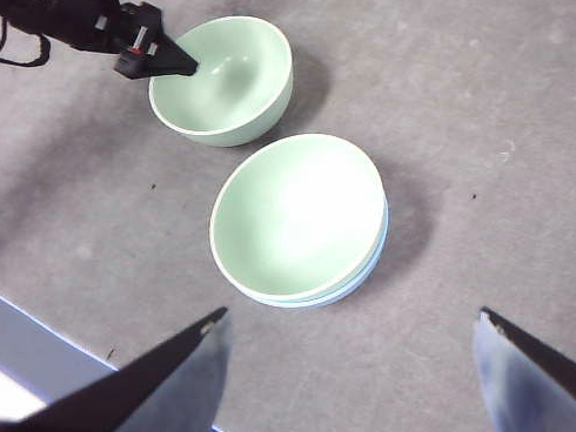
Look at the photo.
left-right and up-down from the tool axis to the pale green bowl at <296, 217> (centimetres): 4.9 left; 9.1 down
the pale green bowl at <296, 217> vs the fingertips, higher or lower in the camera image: higher
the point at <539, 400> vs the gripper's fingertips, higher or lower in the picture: lower
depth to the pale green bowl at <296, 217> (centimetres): 45.5
